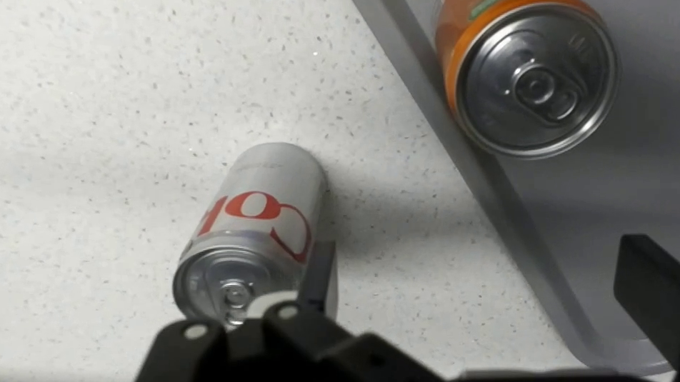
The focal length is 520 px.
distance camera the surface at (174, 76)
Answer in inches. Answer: 11.5 in
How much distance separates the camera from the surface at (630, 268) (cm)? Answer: 14.4 cm
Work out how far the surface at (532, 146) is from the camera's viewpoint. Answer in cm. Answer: 18.1 cm
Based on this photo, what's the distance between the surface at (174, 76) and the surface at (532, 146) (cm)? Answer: 19.7 cm
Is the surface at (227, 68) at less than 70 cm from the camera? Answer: yes
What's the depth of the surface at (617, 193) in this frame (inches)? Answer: 11.8 in
